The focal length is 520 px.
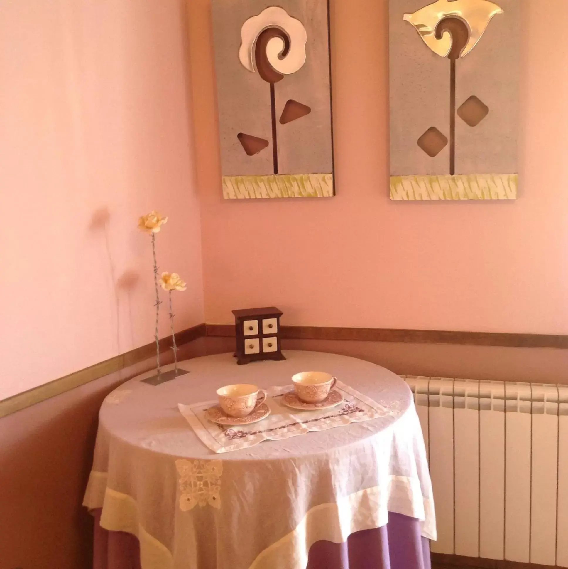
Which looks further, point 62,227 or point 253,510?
point 62,227

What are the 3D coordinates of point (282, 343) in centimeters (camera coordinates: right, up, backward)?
(-1, -25, -223)

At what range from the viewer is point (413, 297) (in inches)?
80.8

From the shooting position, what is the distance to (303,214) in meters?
2.12

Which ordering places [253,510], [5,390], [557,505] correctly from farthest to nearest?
[557,505] → [5,390] → [253,510]

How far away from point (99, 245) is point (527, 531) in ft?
5.85

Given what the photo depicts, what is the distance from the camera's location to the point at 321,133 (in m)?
2.03

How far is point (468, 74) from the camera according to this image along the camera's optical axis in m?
1.85

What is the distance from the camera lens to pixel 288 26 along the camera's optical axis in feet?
6.57

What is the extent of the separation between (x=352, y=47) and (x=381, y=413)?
1.37 m

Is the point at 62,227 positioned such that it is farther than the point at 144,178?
No

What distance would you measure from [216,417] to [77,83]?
43.2 inches

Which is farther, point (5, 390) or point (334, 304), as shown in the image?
point (334, 304)

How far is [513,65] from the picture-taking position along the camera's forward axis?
1810 millimetres

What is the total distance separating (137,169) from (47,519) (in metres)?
1.18

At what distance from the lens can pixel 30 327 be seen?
1.48m

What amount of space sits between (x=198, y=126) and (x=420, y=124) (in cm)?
92

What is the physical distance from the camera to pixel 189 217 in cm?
221

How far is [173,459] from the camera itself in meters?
1.21

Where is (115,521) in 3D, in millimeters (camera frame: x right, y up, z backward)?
(-430, -605, -1340)

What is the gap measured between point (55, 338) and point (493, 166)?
158 centimetres

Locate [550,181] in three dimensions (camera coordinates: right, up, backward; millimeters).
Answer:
(944, 364, -1857)

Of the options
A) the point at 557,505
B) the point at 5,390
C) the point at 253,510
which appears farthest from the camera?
the point at 557,505
